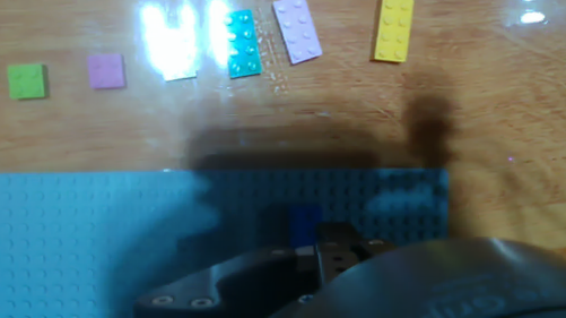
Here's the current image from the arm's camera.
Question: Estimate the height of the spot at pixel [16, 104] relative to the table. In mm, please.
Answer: 0

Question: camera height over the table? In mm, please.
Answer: 263

